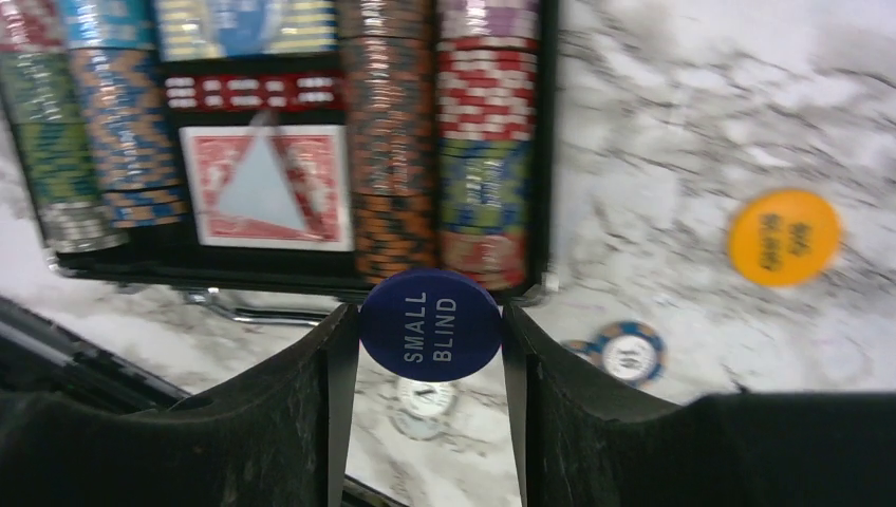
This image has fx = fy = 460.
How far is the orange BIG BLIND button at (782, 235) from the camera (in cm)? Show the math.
Real size ≈ 4.7 cm
Opposite edges: (769, 194), (798, 282)
Size in pixels = sqrt((798 - 769)^2 + (282 - 194)^2) = 93 px
Distance from the camera = focal length * real size / size in pixels = 460 * 4.7 / 93 = 23.2 cm
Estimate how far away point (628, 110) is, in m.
0.220
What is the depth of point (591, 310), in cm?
25.3
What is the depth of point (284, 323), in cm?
29.3
